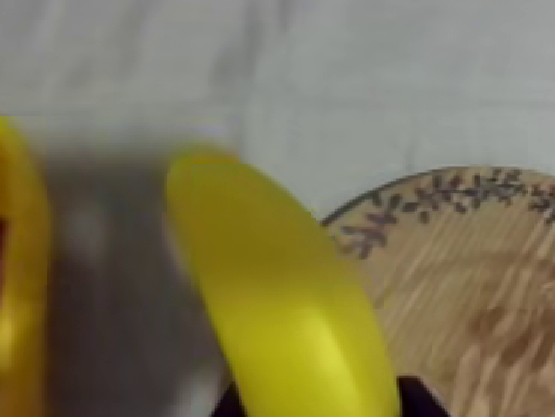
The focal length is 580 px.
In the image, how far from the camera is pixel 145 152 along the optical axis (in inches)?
14.01

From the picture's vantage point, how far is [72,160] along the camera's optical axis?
352mm

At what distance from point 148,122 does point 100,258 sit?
9.0 cm

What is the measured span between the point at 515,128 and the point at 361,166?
0.11 m

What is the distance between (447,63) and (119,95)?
8.60 inches

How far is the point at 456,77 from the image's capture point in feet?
1.23

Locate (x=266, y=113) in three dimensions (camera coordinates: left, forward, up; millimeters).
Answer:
(7, 370, 60)

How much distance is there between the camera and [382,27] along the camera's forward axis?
1.245ft

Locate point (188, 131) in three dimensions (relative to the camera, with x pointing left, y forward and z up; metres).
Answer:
(0.056, 0.361, 0.048)

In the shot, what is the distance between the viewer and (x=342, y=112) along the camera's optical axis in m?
0.37

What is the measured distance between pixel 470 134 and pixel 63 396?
12.27 inches

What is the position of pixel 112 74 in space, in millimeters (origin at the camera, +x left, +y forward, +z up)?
(108, 363, 87)

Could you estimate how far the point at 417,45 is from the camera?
1.239ft

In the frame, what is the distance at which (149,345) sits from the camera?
0.34m

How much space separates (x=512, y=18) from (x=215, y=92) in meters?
0.21

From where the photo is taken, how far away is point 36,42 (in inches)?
14.31

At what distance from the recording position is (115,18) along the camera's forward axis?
36.9cm

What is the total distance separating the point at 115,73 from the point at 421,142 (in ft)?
0.67
